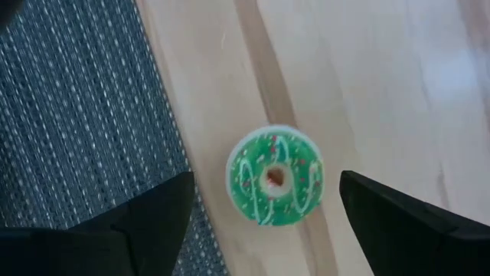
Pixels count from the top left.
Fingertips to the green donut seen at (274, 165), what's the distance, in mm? 12 millimeters, roughly.
